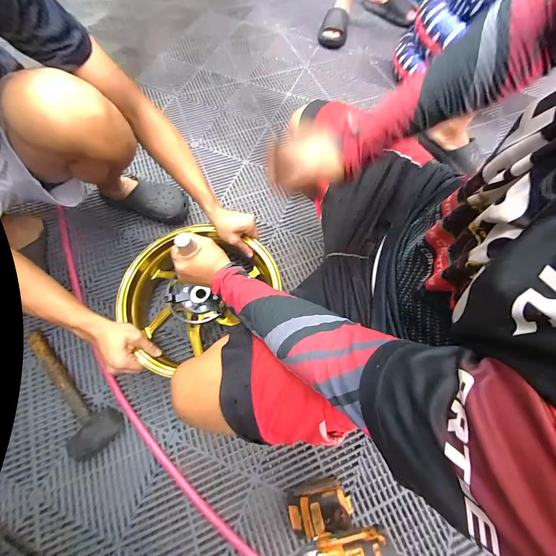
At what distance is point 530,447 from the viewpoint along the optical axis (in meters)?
0.122

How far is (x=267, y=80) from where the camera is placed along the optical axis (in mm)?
1042

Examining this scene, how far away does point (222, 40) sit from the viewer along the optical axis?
1092 millimetres

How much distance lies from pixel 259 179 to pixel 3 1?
60.3 centimetres

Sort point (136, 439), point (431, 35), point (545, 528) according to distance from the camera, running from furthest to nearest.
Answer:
point (431, 35)
point (136, 439)
point (545, 528)

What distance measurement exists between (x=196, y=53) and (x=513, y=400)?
4.617 ft

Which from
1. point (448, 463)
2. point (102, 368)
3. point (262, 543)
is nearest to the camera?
point (448, 463)

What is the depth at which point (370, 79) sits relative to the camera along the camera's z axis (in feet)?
3.427

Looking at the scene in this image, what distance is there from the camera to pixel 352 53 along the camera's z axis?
3.621 ft

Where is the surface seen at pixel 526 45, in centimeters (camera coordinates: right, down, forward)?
(25.3, -23.6, 26.3)

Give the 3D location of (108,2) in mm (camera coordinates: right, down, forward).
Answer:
(-808, -1313, 1233)

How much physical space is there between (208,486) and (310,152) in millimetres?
646

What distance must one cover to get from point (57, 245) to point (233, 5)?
1.372m

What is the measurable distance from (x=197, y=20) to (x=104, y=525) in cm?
176.1

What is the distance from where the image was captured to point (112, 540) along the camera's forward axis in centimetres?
49.7

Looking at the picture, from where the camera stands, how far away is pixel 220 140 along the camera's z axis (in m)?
0.922

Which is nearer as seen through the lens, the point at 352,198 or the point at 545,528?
the point at 545,528

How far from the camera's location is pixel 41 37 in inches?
14.34

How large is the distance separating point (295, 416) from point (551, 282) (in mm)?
296

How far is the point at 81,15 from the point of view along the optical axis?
115.2 cm

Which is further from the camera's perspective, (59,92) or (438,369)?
(59,92)

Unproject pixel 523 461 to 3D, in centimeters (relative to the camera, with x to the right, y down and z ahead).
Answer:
(11.6, 8.7, 12.2)
